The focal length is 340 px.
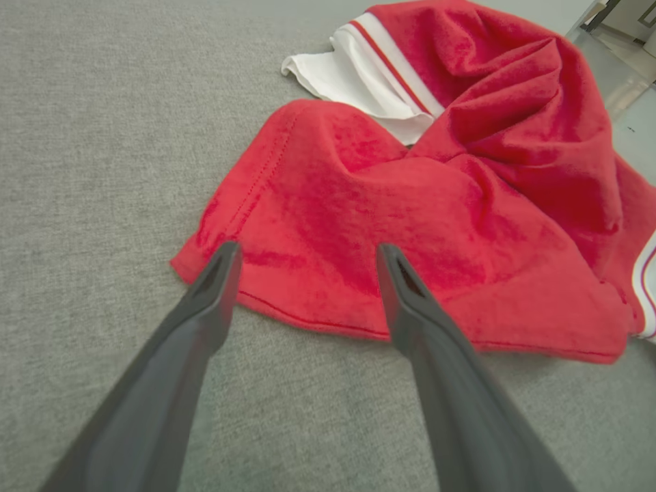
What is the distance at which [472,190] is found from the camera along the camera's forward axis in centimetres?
16.5

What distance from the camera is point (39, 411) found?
8.8cm

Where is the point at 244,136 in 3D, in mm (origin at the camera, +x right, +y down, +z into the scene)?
(-44, -59, 174)

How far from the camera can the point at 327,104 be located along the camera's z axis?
0.536ft

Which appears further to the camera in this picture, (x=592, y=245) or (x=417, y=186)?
(x=592, y=245)

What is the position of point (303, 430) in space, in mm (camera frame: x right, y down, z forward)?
(-9, 63, 115)

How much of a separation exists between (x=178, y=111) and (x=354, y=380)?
0.509 ft

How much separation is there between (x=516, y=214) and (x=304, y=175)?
0.338 ft

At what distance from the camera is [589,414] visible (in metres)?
0.17

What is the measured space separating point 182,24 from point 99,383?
0.24 metres

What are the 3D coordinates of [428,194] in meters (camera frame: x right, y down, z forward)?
(0.043, -0.022, 0.146)

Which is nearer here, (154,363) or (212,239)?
(154,363)

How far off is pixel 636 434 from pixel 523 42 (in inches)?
8.89

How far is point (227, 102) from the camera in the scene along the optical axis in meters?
0.18

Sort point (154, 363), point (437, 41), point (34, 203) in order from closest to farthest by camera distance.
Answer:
point (154, 363), point (34, 203), point (437, 41)

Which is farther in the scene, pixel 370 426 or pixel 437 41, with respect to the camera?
pixel 437 41

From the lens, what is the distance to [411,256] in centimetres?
14.4

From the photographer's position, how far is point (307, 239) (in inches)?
5.67

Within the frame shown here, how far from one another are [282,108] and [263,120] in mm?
29

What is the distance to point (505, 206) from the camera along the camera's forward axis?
16.7 cm

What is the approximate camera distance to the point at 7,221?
0.355 feet

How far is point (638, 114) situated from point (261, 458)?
2.93m

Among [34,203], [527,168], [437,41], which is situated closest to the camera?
[34,203]
